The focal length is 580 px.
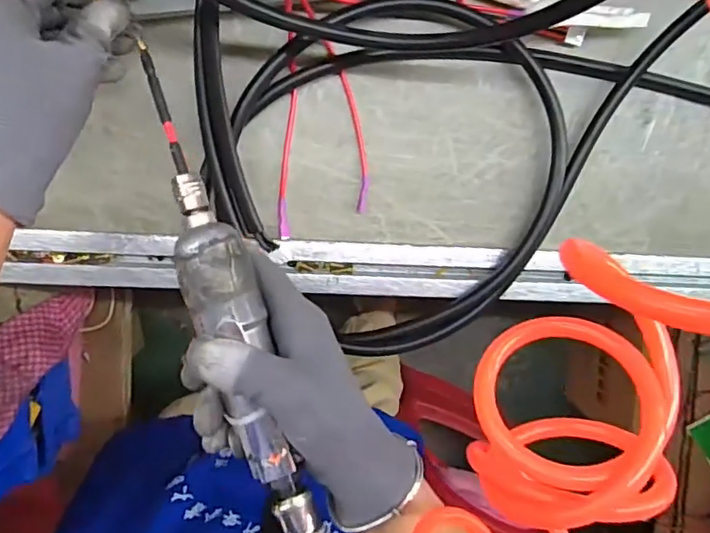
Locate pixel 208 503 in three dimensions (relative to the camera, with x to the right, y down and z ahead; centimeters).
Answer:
(-14.0, 22.6, 58.6)

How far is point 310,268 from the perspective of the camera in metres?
0.446

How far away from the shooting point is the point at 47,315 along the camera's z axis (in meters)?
0.612

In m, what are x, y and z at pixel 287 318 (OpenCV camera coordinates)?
(-0.039, 0.029, 0.340)

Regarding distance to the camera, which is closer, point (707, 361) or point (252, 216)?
point (252, 216)

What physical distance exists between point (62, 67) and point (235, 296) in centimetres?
14.9

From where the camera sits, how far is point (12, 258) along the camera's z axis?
1.399ft

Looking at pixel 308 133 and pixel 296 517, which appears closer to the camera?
pixel 296 517

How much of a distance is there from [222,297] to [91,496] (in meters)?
0.448

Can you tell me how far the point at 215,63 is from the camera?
1.174 feet

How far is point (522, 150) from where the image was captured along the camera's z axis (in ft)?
1.441

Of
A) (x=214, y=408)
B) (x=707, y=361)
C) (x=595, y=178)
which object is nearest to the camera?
(x=214, y=408)

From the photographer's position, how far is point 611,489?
0.209 m

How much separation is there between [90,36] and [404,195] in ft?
0.765

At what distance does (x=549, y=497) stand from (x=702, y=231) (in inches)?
13.32

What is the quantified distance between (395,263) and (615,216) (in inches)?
6.99

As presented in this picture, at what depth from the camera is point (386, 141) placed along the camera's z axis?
42.7 centimetres

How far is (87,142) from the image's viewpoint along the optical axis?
406 mm

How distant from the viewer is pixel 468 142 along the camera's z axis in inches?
17.03

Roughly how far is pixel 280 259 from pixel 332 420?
0.482 ft

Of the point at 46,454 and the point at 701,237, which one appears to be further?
the point at 46,454

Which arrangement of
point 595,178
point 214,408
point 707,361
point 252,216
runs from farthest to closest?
point 707,361 > point 595,178 > point 252,216 > point 214,408

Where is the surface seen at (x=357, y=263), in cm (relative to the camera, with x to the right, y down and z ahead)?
(0.2, -0.4, 44.4)
